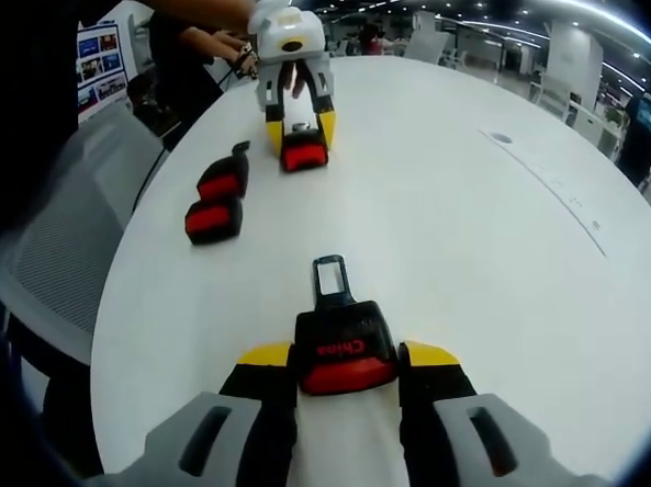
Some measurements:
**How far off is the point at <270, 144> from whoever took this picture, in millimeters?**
Approx. 330mm.

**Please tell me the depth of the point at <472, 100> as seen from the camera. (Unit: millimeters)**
Approx. 427mm.

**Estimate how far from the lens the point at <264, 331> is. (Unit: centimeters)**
Approx. 14.6cm.

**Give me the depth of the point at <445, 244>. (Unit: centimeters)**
Approx. 16.9cm.

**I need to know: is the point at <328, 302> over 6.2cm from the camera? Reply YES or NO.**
YES.

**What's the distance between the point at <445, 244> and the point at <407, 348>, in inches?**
Approx. 4.2in.

